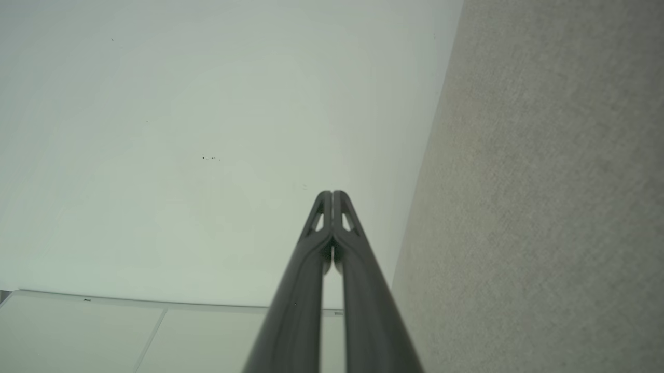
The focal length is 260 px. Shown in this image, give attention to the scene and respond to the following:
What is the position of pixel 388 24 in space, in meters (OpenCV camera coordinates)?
(0.099, -0.275, 0.431)

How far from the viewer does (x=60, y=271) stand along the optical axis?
0.736m

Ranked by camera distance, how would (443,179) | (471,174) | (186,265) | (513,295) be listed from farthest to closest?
1. (186,265)
2. (443,179)
3. (471,174)
4. (513,295)

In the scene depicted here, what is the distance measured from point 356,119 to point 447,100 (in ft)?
0.747

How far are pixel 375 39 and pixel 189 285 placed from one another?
825 mm

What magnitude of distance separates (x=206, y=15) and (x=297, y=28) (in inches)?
6.25

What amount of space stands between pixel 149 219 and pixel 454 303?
2.308 ft

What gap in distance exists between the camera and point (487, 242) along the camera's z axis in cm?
21.2

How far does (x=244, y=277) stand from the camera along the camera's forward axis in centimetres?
74.6

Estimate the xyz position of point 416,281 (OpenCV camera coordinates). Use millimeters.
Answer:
(138, 158, 407)

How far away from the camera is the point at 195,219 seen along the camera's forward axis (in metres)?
0.639

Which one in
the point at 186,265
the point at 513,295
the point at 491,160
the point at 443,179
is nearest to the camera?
the point at 513,295

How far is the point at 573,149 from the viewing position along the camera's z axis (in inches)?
5.37

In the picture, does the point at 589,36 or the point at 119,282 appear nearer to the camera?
the point at 589,36

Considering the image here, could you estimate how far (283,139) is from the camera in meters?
0.527

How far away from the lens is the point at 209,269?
726 millimetres

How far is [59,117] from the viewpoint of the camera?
0.512 meters

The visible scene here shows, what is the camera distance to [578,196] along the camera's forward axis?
13.5cm

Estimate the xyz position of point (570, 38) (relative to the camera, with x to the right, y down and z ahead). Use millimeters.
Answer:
(136, -83, 135)

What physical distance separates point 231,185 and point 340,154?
264mm

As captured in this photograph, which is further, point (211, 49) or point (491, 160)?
point (211, 49)

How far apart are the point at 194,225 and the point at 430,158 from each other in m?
0.591

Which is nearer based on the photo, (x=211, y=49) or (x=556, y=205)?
(x=556, y=205)
